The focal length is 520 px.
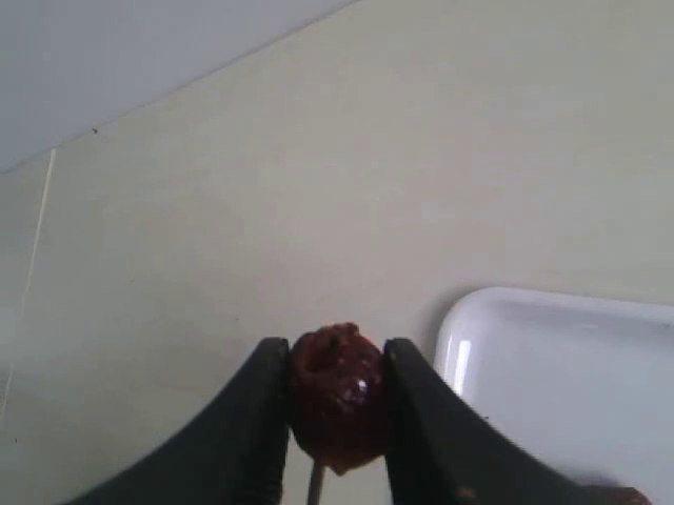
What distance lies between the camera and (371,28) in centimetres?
35.6

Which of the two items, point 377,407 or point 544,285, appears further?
point 544,285

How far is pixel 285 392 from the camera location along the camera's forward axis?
0.10 metres

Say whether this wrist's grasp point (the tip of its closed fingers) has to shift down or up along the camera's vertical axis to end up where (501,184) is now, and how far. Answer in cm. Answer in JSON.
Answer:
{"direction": "up", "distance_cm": 5.6}

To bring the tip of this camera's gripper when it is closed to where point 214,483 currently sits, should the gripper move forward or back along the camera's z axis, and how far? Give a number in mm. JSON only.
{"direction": "back", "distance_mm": 56}

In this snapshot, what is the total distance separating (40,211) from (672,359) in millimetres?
726

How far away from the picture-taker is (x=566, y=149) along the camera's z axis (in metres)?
0.25

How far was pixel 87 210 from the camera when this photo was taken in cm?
60.3

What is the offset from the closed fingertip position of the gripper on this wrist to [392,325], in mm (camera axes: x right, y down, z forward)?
(33, 21, 174)

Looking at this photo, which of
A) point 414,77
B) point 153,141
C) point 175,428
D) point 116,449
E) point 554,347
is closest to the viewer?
point 554,347

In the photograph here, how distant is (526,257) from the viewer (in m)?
0.25

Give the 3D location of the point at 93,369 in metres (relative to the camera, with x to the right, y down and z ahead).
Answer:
(-0.238, 0.136, 0.514)

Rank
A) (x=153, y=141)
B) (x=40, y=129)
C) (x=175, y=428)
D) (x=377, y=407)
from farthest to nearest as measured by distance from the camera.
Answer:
1. (x=40, y=129)
2. (x=153, y=141)
3. (x=175, y=428)
4. (x=377, y=407)

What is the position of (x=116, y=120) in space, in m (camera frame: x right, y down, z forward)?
(-0.251, -0.128, 0.600)

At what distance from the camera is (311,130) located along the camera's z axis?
37.5 centimetres

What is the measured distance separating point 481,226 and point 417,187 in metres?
0.05

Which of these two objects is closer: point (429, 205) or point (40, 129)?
point (429, 205)

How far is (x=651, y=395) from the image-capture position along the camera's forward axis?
20.5 centimetres

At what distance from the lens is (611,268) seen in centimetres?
22.6

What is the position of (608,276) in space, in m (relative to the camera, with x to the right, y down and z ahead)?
(0.117, 0.019, 0.226)

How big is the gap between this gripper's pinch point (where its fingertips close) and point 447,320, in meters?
0.15

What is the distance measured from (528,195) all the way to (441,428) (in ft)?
0.66

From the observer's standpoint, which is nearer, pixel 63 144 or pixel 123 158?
pixel 123 158

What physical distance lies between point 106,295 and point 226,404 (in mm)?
493

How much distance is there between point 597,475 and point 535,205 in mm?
119

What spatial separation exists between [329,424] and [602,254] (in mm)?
177

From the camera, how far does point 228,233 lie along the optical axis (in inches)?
16.37
